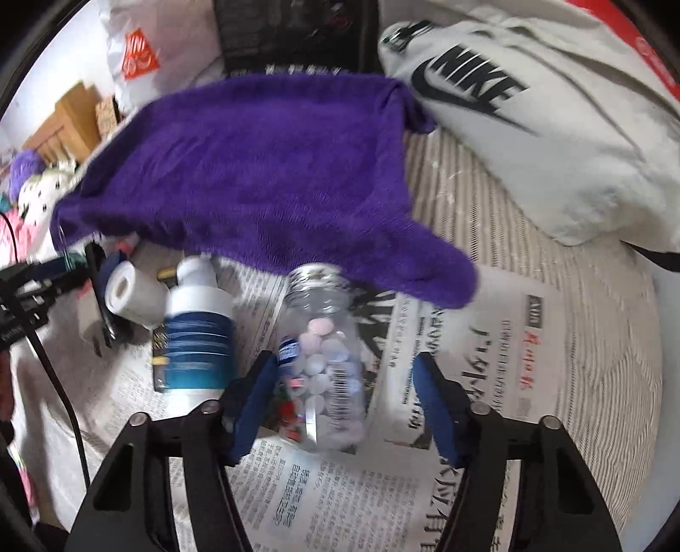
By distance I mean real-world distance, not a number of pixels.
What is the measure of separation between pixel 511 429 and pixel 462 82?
0.804ft

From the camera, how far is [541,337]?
0.126m

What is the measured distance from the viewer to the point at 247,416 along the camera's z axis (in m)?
0.076

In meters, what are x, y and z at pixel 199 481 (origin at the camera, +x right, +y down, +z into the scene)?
(-0.036, 0.047, 0.043)

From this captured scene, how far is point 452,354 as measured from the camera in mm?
130

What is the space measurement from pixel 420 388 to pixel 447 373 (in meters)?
0.031

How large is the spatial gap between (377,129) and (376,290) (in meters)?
0.156

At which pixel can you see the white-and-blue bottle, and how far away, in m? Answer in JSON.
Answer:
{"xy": [198, 340], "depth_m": 0.101}

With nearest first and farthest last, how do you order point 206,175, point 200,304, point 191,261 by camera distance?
1. point 200,304
2. point 191,261
3. point 206,175

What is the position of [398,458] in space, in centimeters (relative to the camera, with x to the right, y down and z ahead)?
(2.6, 8.5, 10.9)

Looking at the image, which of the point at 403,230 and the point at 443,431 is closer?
the point at 443,431

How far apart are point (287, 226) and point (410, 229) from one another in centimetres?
5.9

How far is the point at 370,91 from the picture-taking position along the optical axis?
0.208 metres

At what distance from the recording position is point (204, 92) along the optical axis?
0.714 ft

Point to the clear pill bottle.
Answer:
(323, 365)

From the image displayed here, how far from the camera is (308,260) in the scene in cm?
13.7

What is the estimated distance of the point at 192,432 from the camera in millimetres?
59

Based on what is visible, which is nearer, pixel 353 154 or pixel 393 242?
pixel 393 242

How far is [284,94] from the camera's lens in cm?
22.3
